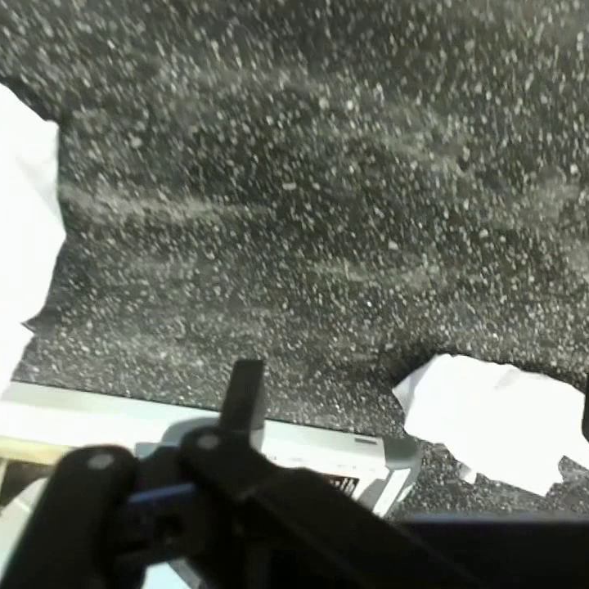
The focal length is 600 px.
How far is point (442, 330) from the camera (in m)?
0.349
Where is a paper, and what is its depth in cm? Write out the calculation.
Position in the image: (493, 410)
Edges: (498, 480), (520, 371)
Size in the image = √((520 − 498)² + (480 − 371)²) = 111 px
Actual size ≈ 6.5 cm
Depth = focal length × actual size / size in the image = 600 × 6.5 / 111 = 35.1 cm
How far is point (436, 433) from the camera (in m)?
0.332
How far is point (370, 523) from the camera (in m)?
0.083
